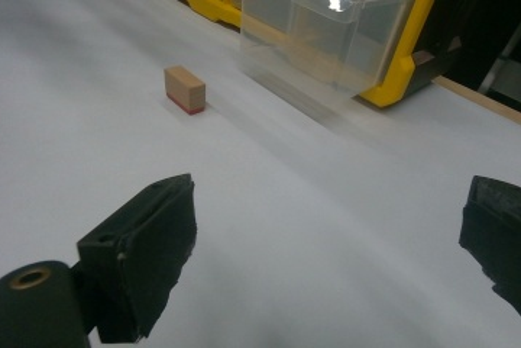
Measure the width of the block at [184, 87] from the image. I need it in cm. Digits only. 3.9
